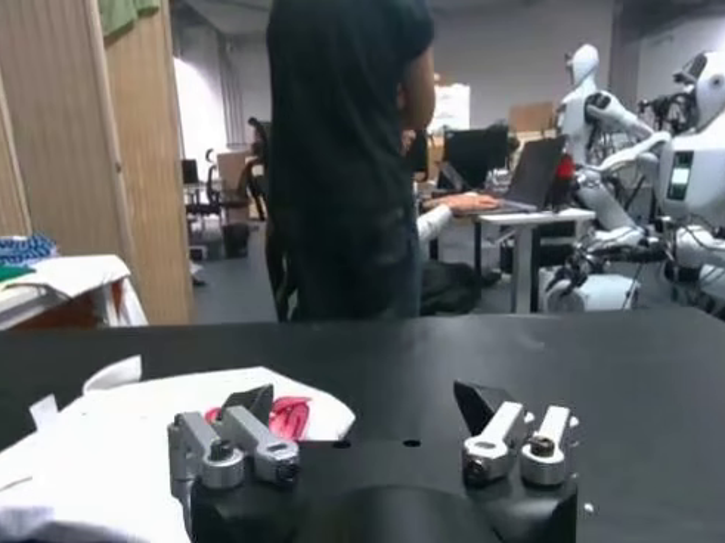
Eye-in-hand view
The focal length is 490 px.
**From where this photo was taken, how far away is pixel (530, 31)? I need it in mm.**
Approximately 5171mm.

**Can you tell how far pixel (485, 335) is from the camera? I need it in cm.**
It's 61.2cm away.

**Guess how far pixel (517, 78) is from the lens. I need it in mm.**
I'd estimate 5257mm.

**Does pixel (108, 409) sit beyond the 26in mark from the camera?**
no

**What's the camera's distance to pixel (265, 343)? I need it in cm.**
Pixel (265, 343) sits about 62.1cm away.

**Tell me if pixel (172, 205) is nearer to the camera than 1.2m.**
no

